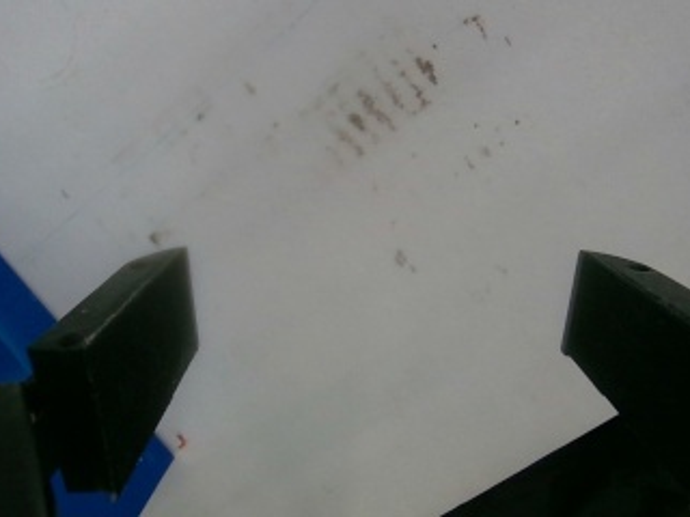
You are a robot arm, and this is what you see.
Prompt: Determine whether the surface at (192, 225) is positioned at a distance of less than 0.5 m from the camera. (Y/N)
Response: Y.

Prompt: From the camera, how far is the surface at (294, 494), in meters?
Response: The distance between the lens and the surface at (294, 494) is 0.312 m.

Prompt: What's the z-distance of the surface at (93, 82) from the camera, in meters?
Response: The depth at the surface at (93, 82) is 0.253 m.

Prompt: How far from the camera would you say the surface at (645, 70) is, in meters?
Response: Looking through the camera, the surface at (645, 70) is about 0.245 m away.

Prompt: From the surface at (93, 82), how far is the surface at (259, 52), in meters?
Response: The direct distance between the surface at (93, 82) and the surface at (259, 52) works out to 0.094 m.

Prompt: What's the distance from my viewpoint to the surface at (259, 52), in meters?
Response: Relative to the camera, the surface at (259, 52) sits at a depth of 0.247 m.

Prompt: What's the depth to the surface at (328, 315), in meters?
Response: The surface at (328, 315) is at a depth of 0.282 m.

